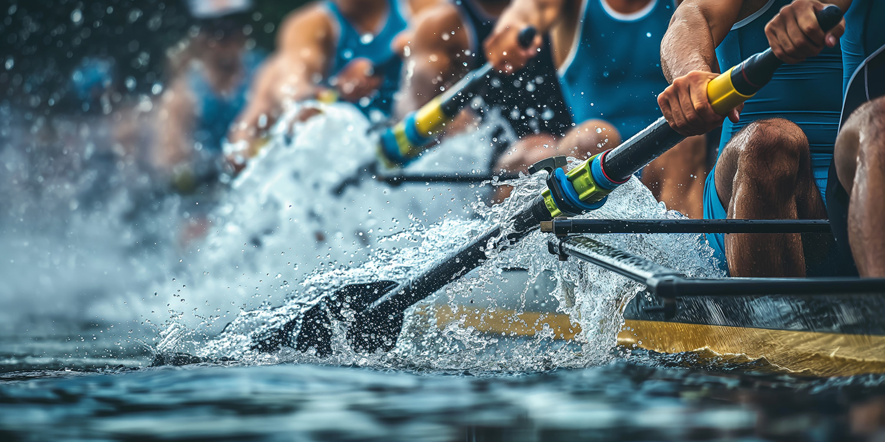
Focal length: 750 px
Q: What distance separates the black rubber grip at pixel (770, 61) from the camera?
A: From where the picture was taken, the black rubber grip at pixel (770, 61) is about 91.8 cm away.
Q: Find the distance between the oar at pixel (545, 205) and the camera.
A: The oar at pixel (545, 205) sits 125.3 cm from the camera.
